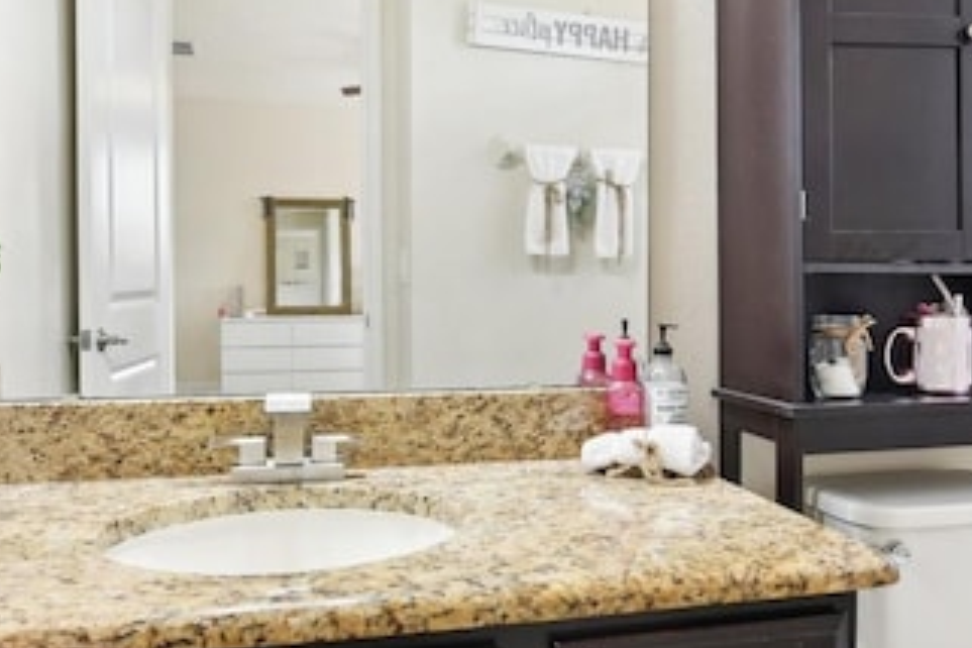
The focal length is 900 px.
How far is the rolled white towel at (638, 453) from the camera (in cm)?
135.0
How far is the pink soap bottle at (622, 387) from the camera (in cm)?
148.1
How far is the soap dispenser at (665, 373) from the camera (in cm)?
146.6
